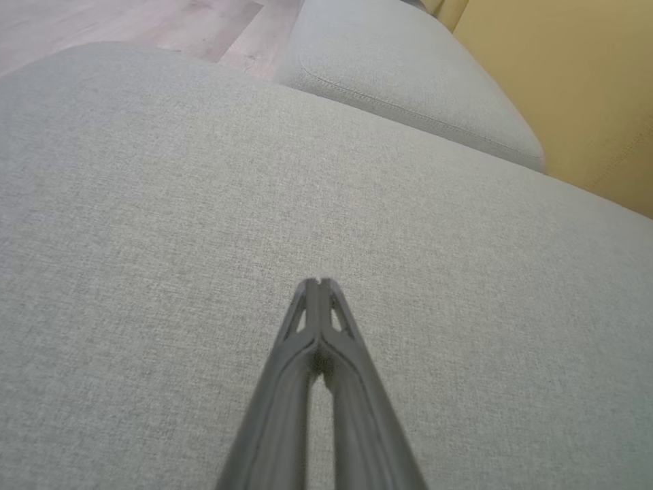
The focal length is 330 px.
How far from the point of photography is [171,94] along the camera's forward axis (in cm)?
30.7

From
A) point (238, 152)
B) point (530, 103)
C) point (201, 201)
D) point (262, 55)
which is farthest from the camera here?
point (262, 55)

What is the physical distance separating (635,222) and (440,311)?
0.43m

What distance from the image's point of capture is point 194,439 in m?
0.14

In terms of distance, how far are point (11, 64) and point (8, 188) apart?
1.07m

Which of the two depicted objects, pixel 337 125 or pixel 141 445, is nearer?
pixel 141 445

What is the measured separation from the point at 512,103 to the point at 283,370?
0.95 metres

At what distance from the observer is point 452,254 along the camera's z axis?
0.859 feet

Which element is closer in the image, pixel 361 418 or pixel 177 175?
pixel 361 418

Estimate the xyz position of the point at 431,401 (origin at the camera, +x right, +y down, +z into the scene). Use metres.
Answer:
(0.059, 0.087, 0.182)

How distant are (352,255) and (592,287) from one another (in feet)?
0.75

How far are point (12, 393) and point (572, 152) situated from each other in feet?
2.87

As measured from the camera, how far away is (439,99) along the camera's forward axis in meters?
0.63

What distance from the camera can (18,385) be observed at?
130 mm

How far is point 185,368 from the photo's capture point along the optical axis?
155mm

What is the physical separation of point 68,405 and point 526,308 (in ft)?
0.93

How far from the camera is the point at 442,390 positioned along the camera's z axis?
0.19 m

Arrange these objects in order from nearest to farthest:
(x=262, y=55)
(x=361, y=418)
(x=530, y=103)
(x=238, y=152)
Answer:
(x=361, y=418)
(x=238, y=152)
(x=530, y=103)
(x=262, y=55)

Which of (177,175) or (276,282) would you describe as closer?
(276,282)

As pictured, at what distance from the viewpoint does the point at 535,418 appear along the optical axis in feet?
0.64

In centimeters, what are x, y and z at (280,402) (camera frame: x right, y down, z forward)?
(-0.9, 3.1, 6.3)

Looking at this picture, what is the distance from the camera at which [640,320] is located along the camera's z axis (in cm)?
28.4

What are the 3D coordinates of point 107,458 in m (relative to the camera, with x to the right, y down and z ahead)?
(-0.091, 0.088, 0.127)
